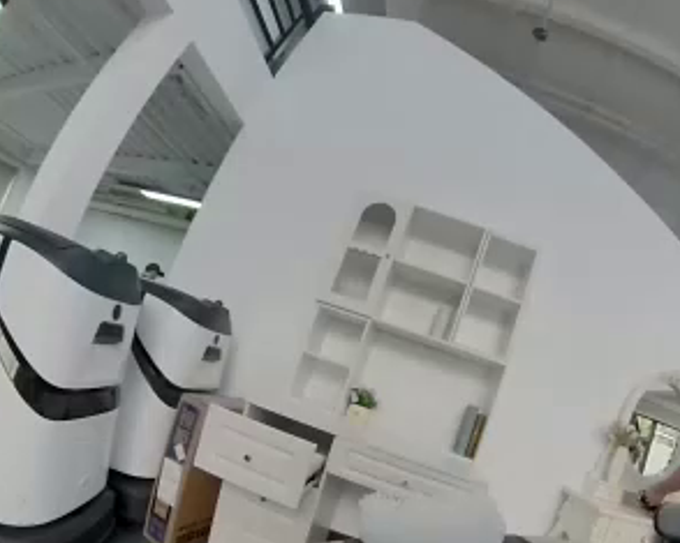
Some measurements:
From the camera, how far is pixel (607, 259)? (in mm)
1756
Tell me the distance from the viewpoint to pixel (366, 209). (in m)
1.882
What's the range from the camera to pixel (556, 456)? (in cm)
144.2
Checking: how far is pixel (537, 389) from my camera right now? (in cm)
159.4
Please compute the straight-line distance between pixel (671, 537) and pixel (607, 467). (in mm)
1901
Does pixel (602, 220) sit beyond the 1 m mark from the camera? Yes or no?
yes
